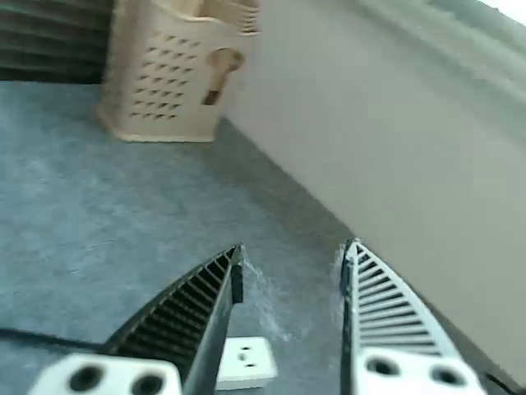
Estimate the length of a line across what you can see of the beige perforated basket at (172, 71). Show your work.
True size ≈ 14.7 cm
Edge pixels: (106, 71), (236, 71)
Size in pixels = 236 − 106 = 130 px
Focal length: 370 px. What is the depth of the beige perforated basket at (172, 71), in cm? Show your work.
Distance from the camera = focal length × true size ÷ size in pixels = 370 × 14.7 ÷ 130 = 41.8 cm
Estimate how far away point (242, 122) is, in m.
0.57
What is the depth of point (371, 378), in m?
0.07
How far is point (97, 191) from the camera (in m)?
0.35
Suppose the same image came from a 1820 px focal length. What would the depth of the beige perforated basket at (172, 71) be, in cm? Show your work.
Distance from the camera = focal length × true size ÷ size in pixels = 1820 × 14.7 ÷ 130 = 205.8 cm
